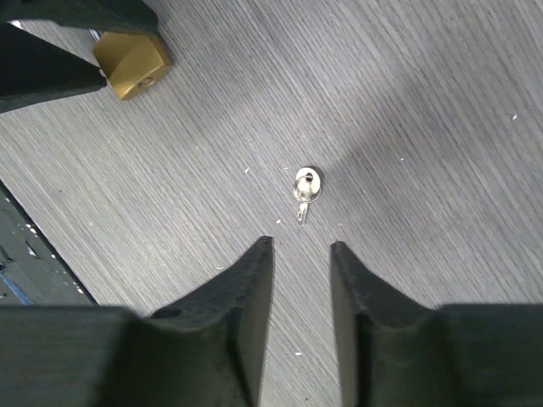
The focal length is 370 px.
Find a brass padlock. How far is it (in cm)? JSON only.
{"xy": [132, 57], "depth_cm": 19.2}
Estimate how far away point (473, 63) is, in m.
0.163
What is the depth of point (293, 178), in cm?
20.4
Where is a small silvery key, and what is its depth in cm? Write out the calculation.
Location: (307, 184)
Endpoints: (307, 167), (307, 215)
Size in the image = 215 - 167 = 48 px
Physical size ≈ 2.8 cm
Depth = focal length × physical size / size in the image = 370 × 2.8 / 48 = 21.6 cm
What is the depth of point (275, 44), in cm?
18.2
